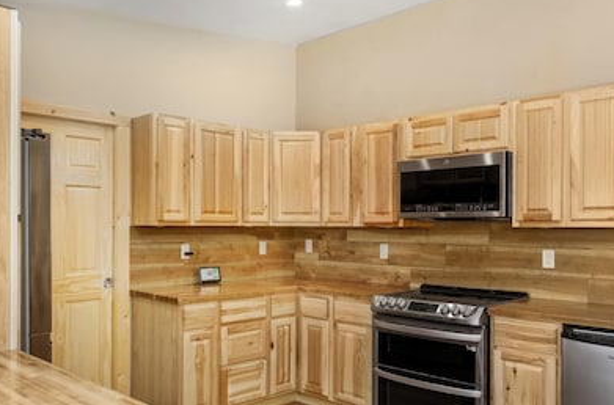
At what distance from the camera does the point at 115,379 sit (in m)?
4.08

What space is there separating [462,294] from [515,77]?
150 cm

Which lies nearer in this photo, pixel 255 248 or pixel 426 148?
pixel 426 148

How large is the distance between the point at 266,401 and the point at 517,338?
1.96m

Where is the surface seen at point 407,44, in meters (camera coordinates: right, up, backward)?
(0.77, 1.21, -4.54)

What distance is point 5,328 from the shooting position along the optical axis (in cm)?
223

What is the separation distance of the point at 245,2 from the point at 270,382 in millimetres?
2797

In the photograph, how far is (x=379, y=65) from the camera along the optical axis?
4.72m

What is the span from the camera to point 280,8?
4366 mm

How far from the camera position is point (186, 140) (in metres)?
4.16

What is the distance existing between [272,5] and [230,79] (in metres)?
0.87

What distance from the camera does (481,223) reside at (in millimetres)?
4033

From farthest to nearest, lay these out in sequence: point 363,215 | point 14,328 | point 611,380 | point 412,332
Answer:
point 363,215 > point 412,332 > point 611,380 > point 14,328

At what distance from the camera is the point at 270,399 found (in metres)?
4.28

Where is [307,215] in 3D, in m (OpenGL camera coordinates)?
(0.00, -0.11, -4.59)

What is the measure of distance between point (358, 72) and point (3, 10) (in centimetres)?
307

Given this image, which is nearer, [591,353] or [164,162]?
[591,353]

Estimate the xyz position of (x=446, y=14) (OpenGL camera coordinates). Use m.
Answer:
(1.01, 1.36, -4.30)

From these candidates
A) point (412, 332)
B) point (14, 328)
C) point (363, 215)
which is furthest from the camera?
point (363, 215)

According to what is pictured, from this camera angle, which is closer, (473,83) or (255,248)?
(473,83)

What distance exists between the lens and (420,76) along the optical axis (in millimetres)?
4465

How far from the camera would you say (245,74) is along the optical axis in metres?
5.05

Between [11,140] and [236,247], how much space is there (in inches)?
105
